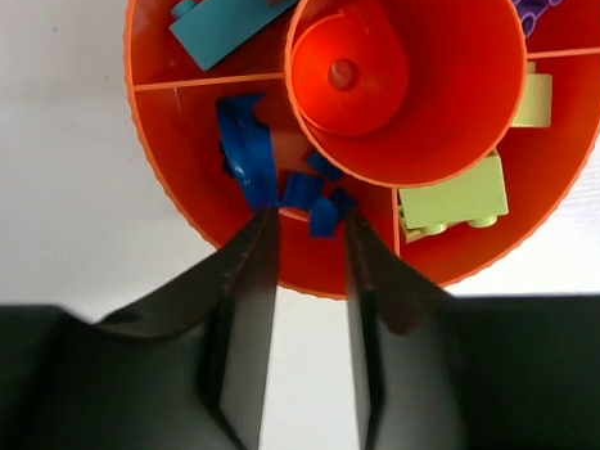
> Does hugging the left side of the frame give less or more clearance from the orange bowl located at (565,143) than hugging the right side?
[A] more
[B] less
A
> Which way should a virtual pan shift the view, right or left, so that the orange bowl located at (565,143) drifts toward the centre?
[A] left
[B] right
B
